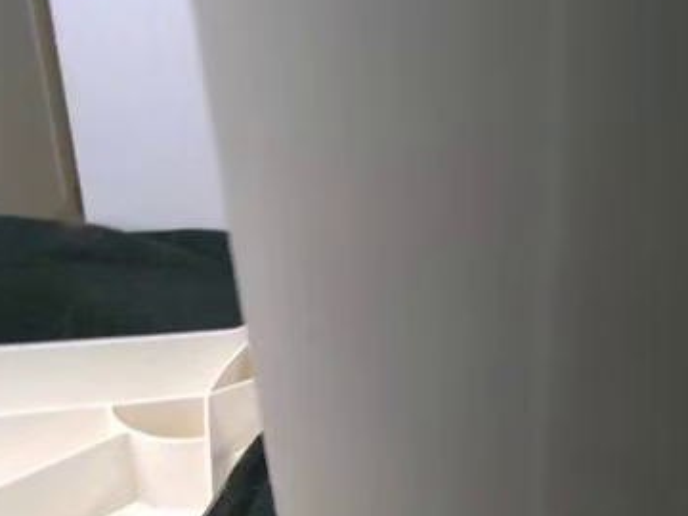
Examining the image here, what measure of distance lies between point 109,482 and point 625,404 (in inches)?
9.57

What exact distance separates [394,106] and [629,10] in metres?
0.014

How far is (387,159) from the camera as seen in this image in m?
0.048

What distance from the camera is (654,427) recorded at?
47 millimetres

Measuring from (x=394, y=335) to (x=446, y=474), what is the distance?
0.42 inches

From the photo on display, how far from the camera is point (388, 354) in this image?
5.2 cm

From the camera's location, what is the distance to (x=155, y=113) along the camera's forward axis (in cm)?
45.2

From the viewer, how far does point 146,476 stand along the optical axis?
26.4 centimetres

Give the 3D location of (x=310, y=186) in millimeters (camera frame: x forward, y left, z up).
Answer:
(52, 2, 5)

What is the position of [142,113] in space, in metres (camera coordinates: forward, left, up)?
(0.454, 0.109, 0.079)

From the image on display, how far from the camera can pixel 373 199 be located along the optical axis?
0.049m

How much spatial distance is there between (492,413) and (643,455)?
0.034ft

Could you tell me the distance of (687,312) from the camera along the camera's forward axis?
0.044 metres

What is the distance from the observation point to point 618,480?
0.049 metres

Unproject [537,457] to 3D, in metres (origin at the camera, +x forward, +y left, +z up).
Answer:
(0.050, -0.013, -0.013)

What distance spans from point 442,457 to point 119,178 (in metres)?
0.440

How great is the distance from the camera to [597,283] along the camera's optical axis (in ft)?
0.148
